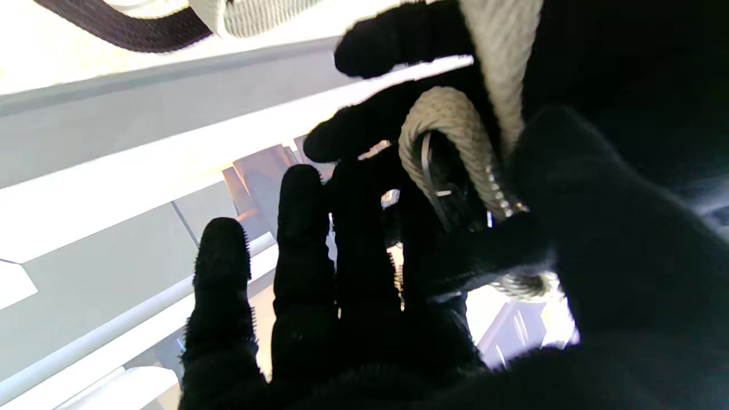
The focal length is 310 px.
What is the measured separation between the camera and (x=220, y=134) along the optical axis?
400 millimetres

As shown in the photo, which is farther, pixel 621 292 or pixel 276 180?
pixel 276 180

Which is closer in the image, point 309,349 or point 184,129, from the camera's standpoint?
point 309,349

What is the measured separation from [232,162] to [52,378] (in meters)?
0.273

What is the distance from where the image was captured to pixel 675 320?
0.046 m

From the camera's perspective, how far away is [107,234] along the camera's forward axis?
1.049 feet

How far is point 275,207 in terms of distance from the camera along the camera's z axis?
1.400 feet

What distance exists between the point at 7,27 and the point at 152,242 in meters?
0.212

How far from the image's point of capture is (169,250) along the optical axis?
1.144 ft

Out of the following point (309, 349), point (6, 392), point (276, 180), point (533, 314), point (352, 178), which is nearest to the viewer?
point (309, 349)

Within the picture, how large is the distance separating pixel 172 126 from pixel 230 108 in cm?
7.6

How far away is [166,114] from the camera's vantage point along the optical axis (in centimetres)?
36.9

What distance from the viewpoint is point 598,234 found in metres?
0.058

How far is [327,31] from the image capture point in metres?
0.489

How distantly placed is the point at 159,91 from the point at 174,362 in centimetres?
31.0

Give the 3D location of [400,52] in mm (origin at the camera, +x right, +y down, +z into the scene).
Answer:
(12, -50, 101)

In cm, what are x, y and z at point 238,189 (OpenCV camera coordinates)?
(-16.3, -2.0, 40.4)
